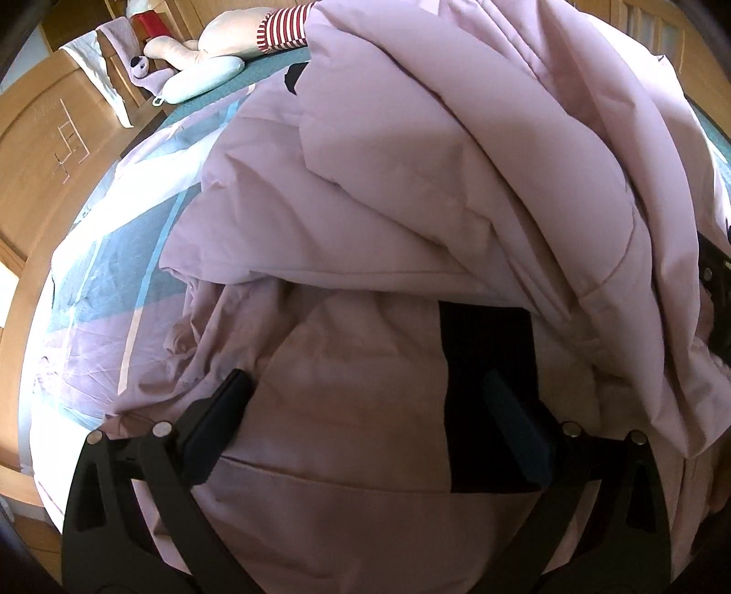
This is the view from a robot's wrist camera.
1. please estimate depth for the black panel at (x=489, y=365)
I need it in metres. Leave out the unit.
0.092
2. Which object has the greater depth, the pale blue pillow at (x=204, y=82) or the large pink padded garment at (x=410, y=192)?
pale blue pillow
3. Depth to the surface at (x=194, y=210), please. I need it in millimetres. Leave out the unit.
116
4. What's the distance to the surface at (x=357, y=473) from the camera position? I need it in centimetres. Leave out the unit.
7.1
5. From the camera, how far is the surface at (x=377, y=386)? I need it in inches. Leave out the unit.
3.6
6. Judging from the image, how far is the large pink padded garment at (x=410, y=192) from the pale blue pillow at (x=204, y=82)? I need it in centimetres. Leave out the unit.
84.5
